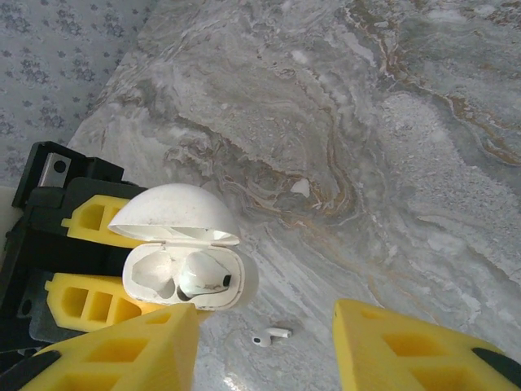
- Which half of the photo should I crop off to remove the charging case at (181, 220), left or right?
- Left
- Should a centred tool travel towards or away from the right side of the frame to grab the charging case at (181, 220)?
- Away from
